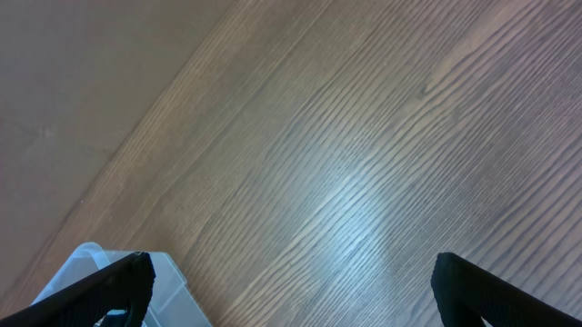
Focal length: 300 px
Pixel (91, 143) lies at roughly 53.8 cm from the camera.
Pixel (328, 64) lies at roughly 44.9 cm from the camera.
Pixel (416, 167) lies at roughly 37.6 cm from the camera.
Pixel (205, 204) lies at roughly 48.3 cm from the camera.
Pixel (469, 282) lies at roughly 7.6 cm from the camera.
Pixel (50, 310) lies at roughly 6.0 cm from the camera.
